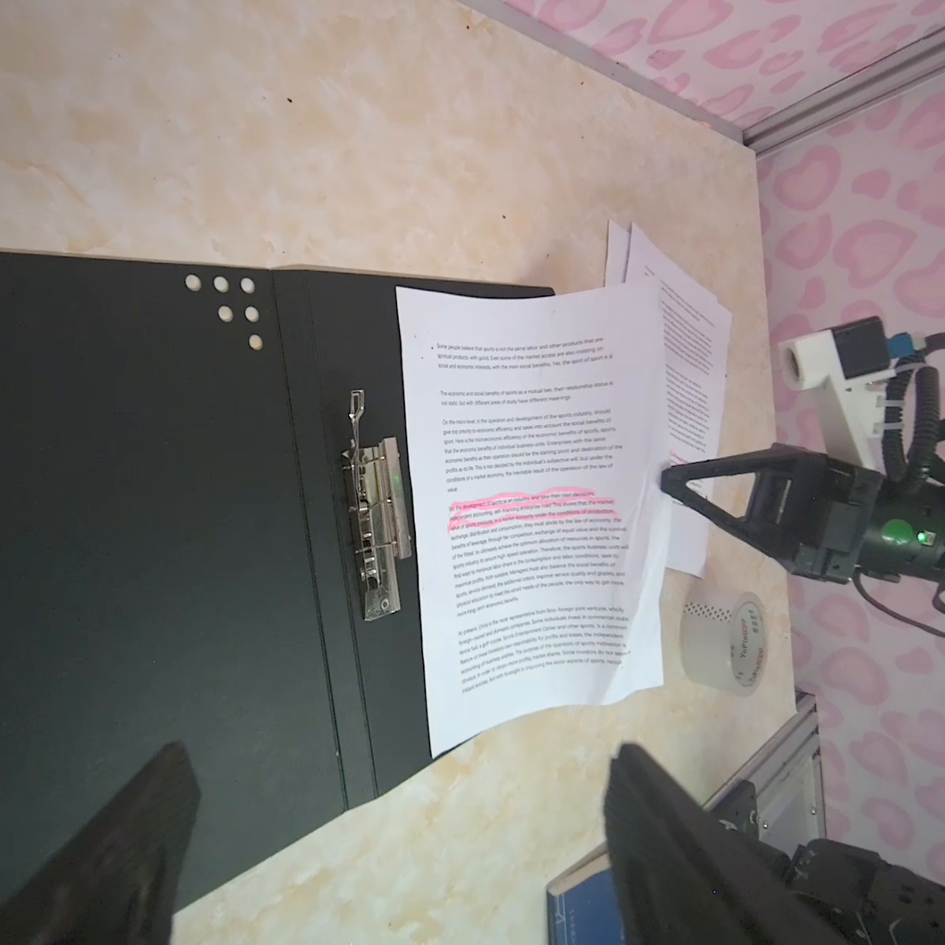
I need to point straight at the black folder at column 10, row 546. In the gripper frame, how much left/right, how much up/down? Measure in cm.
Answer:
16.8 centimetres to the left, then 4.4 centimetres down
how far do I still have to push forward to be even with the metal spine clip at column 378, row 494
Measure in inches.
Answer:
approx. 9.1 inches
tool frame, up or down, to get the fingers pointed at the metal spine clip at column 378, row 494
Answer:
down
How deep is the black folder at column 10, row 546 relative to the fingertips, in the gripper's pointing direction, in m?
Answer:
approx. 0.136 metres
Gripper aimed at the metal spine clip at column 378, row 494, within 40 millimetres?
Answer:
no
